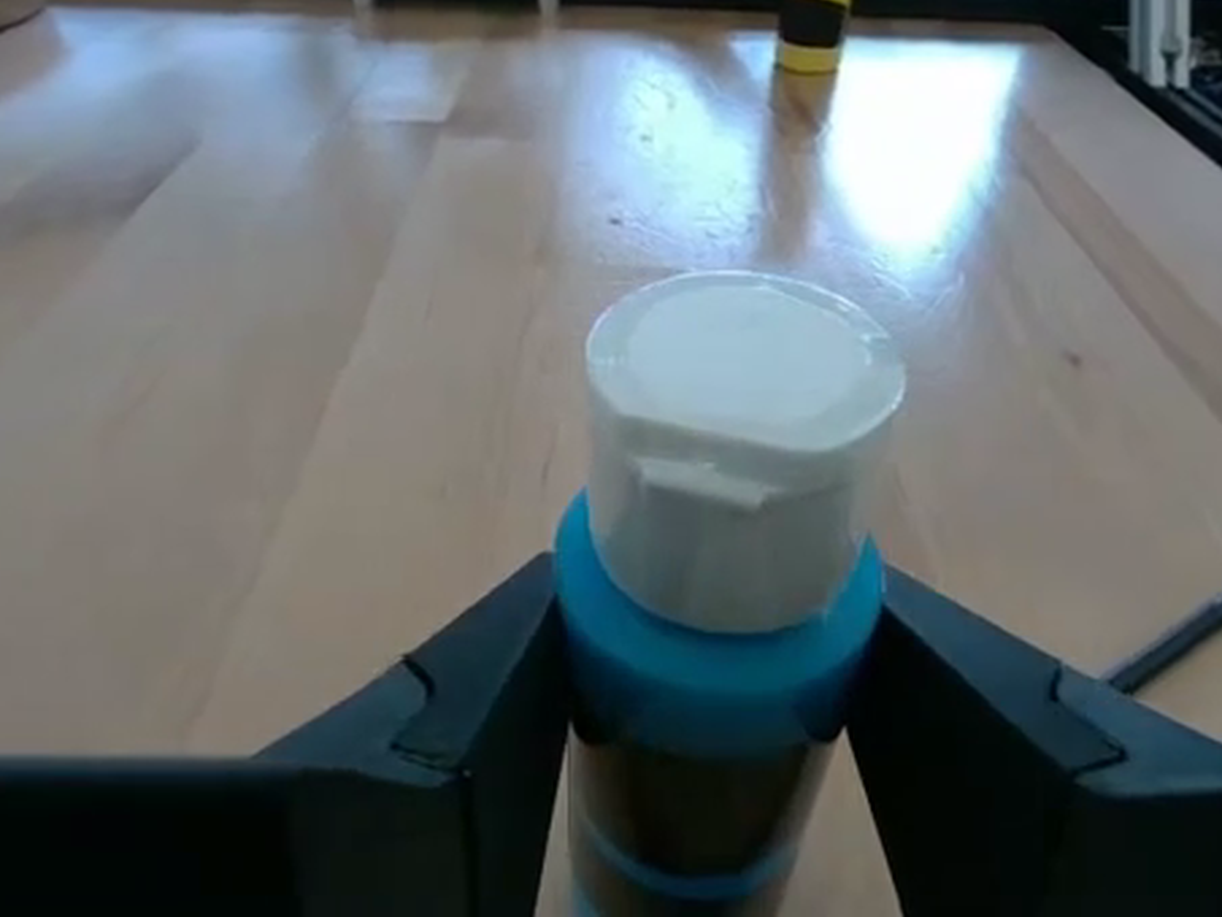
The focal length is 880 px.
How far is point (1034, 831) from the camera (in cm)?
6.2
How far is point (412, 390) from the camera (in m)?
0.229
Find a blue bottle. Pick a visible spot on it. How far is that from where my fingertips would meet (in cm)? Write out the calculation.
Where the fingertips would meet: pixel (700, 592), depth ≈ 11.0 cm
Blue bottle: pixel (747, 377), depth ≈ 7.1 cm
Forward = object depth - fingertip depth = 7.1 - 11.0 = -3.9 cm
Right of the fingertips ≈ 0.0 cm
Down from the fingertips ≈ -2.4 cm
Total distance = √(forward² + right² + down²) = √((-3.9)² + 0.0² + (-2.4)²) = 4.6 cm
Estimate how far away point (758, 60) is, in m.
0.450
